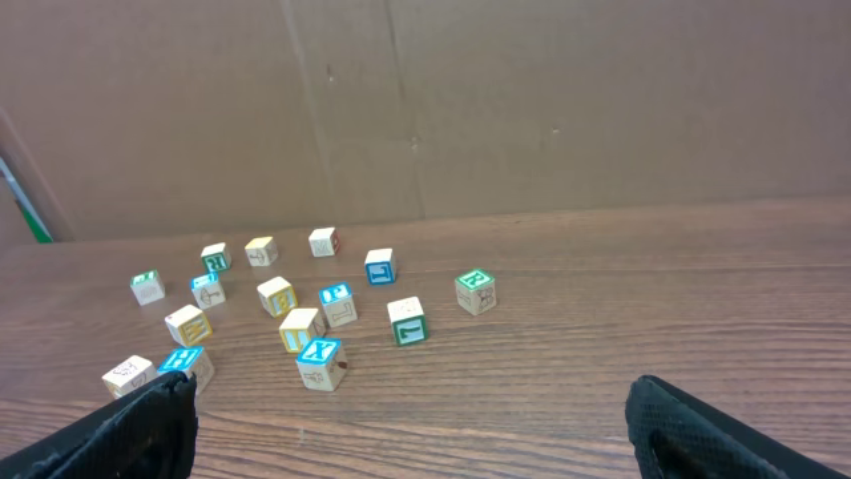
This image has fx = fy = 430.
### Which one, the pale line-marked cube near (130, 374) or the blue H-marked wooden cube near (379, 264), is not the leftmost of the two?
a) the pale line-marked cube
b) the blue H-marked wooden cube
b) the blue H-marked wooden cube

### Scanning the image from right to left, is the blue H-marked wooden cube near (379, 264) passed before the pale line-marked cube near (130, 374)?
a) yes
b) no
a) yes

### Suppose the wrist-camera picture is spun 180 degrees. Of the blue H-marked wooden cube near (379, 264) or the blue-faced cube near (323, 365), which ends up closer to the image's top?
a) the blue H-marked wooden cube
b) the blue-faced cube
b) the blue-faced cube

